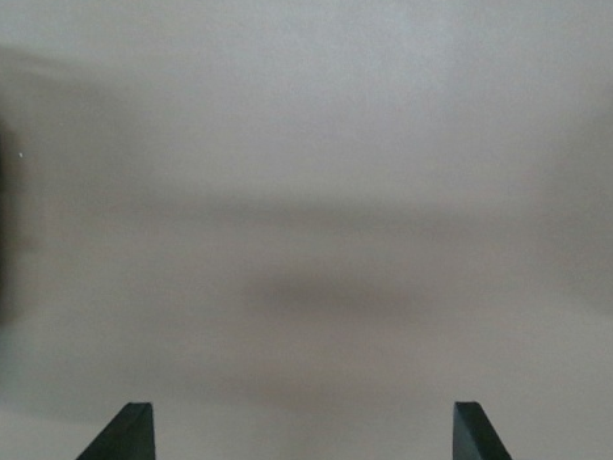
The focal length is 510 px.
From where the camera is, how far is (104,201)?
539mm

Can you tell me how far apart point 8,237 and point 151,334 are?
18.1 cm

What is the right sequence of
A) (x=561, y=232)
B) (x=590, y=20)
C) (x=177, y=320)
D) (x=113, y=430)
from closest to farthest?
(x=113, y=430)
(x=590, y=20)
(x=561, y=232)
(x=177, y=320)

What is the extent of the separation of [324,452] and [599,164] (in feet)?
1.439

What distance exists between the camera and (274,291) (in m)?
0.556

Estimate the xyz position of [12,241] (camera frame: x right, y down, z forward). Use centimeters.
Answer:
(-31.2, 1.2, 55.6)

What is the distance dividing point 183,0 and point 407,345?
0.421 m

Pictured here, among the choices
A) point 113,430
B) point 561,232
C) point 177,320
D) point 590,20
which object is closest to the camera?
point 113,430

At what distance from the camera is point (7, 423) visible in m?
0.614

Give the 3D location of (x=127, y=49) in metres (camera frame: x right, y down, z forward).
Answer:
(-0.172, -0.175, 0.496)

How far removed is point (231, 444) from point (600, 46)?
1.904 ft

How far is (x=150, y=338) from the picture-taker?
0.577 metres

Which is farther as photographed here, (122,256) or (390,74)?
(122,256)

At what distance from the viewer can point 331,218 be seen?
0.532 m

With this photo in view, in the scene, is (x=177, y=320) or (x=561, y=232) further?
(x=177, y=320)

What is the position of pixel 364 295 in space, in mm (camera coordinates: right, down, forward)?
(63, 71, 551)

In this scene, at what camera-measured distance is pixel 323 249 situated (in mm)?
542

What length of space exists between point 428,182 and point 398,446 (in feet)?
1.016

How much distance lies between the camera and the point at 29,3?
1.617 ft

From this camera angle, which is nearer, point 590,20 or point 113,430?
point 113,430

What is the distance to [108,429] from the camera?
0.452 feet

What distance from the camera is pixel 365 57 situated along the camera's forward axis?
0.483 m

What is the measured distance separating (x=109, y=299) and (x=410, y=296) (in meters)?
0.328
